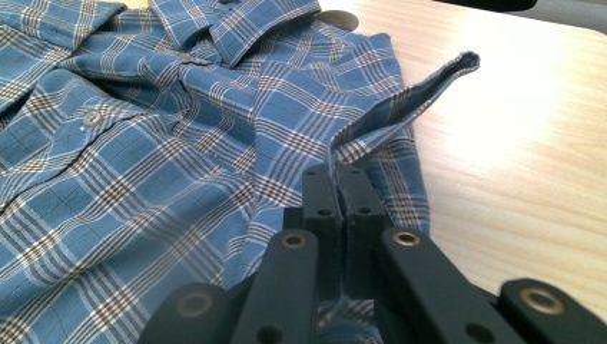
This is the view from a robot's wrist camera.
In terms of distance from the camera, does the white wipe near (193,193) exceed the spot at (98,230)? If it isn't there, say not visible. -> not visible
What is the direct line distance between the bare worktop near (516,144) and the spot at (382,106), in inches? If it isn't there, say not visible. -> 4.7
